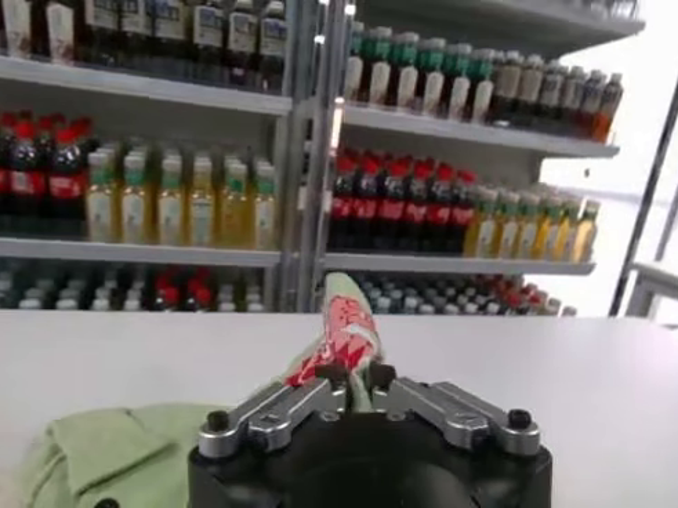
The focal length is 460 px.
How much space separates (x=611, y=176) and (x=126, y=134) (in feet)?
6.828

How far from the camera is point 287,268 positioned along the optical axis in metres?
1.069

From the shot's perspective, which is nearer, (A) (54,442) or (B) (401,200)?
(A) (54,442)

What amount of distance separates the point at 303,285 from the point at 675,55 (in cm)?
211.5

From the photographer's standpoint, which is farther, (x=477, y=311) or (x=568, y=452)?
(x=477, y=311)

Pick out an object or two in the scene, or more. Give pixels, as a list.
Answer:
- printed cloth (340,338)

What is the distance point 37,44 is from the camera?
0.901 metres

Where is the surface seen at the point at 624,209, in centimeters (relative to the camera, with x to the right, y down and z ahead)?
(139.6, -21.9, 225.5)

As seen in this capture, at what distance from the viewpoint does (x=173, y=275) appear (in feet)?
3.863

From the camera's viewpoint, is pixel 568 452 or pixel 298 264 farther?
pixel 298 264

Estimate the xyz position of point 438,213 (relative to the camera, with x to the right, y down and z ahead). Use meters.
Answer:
(0.264, -0.108, 1.223)

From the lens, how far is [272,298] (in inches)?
46.47

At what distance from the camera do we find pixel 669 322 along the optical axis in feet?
8.438

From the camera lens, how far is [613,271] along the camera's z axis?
2262 millimetres

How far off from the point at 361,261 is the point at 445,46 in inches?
22.91

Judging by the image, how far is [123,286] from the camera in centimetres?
116.3

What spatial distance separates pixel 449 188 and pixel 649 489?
93.3cm

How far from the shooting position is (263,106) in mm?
1020
